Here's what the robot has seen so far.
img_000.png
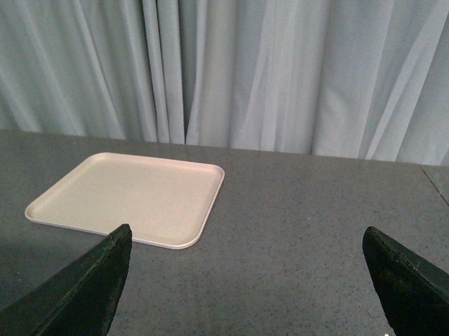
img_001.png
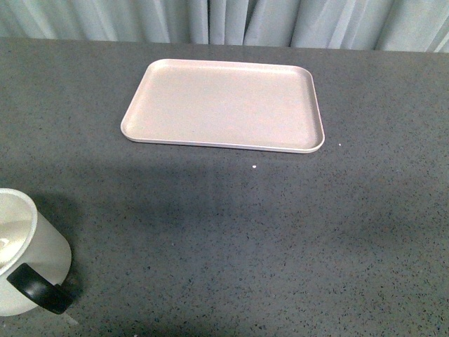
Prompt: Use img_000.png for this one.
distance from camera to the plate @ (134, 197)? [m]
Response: 0.521 metres.

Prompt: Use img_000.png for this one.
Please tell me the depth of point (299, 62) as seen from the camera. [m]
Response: 0.545 metres.

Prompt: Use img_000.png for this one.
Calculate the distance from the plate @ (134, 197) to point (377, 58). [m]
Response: 0.498 metres.

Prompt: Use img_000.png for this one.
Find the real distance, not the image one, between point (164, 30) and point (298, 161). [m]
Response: 0.392 metres.

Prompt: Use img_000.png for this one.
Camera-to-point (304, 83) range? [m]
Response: 0.571 metres.

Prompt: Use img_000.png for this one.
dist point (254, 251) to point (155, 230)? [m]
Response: 0.158 metres.

